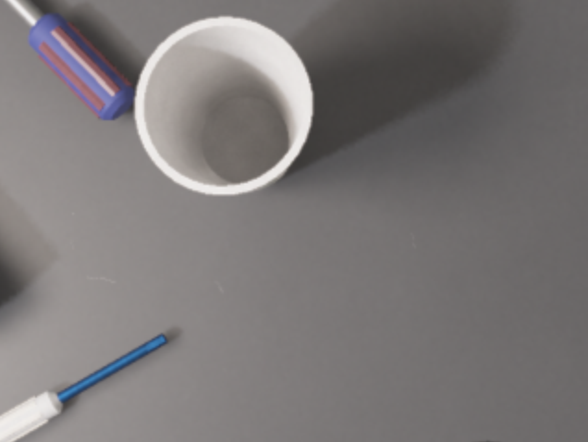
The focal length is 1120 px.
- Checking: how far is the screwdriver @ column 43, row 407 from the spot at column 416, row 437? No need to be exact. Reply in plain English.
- It's about 0.18 m.
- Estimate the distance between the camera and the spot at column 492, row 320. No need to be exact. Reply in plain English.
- The depth is 0.53 m.
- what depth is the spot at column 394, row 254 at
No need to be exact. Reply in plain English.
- 0.53 m, roughly.
